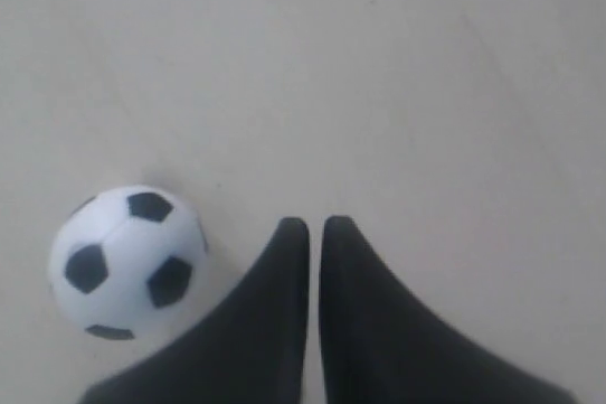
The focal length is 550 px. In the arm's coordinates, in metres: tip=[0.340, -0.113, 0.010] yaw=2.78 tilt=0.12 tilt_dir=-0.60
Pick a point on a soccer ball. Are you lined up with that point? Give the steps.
Soccer ball: at (129, 254)
Where the gripper would land: (333, 227)
Error right in the image ≈ -0.040 m
Error up in the image ≈ 0.007 m (as if seen from straight overhead; perspective puts the point's pixel below the landing spot)
Image right, in the arm's axes = (cos(yaw), sin(yaw)) = (cos(2.78), sin(2.78)) = (-0.935, 0.354)
Image up, in the arm's axes = (-sin(yaw), cos(yaw)) = (-0.354, -0.935)
Move = error right × image right + error up × image up = -0.040 × (-0.935, 0.354) + 0.007 × (-0.354, -0.935) = (0.035, -0.021) m
Goal = tip + move = (0.340, -0.113) + (0.035, -0.021) = (0.375, -0.134) m
Distance to move = √(0.035² + (-0.021)²) = 0.041 m
Lined up (within 0.02 m)? 0.041 ≥ 0.02, so no
